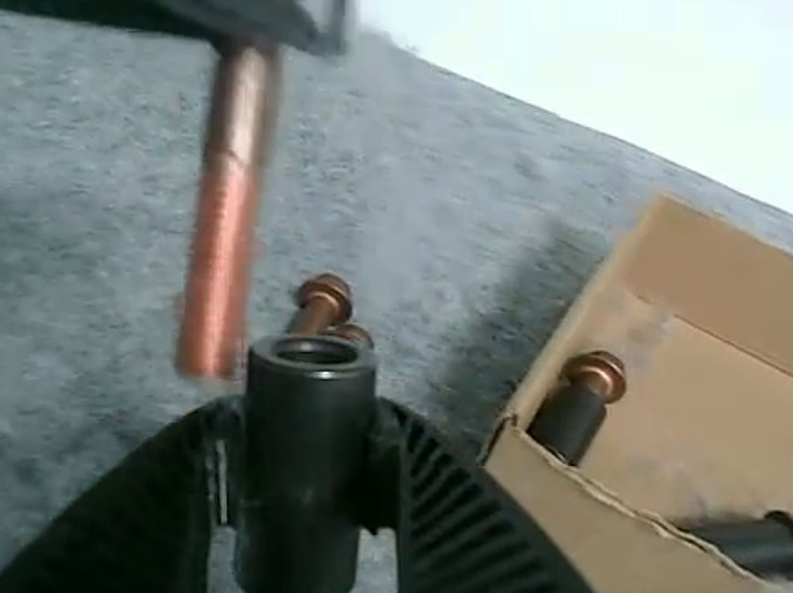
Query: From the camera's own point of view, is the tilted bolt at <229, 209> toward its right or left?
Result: Left.
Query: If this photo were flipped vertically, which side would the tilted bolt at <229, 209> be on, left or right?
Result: Left.
